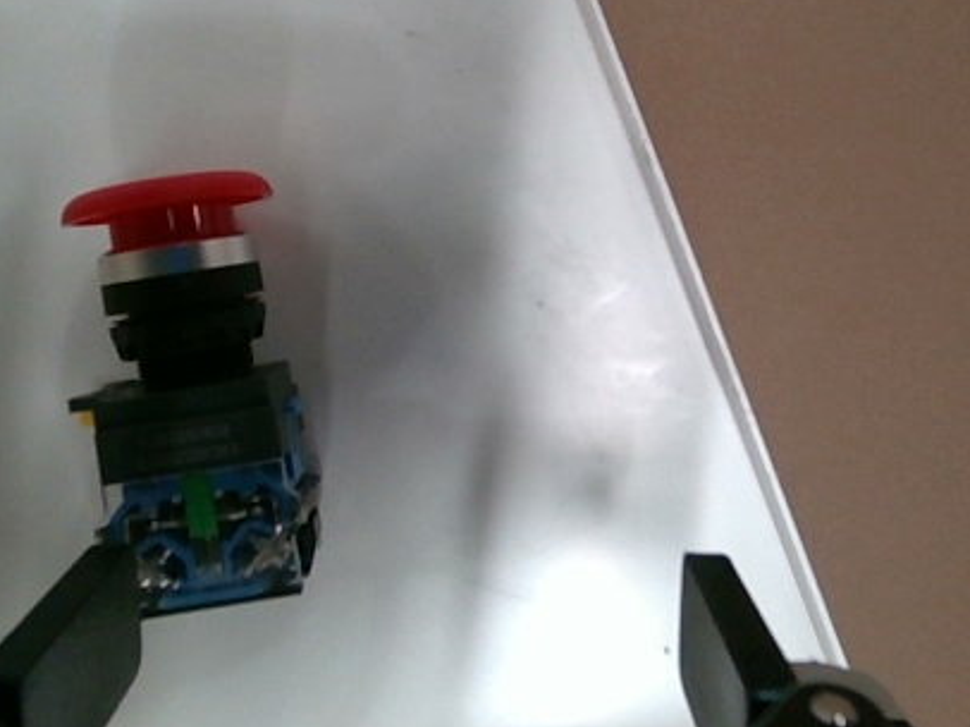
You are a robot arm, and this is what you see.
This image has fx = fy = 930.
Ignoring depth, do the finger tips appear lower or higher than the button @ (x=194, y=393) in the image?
Lower.
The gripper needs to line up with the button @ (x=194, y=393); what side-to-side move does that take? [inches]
Left: 1.6 in.
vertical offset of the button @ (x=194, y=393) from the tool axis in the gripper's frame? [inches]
Up: 1.2 in.
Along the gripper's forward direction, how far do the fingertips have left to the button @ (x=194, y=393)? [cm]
1.0 cm.
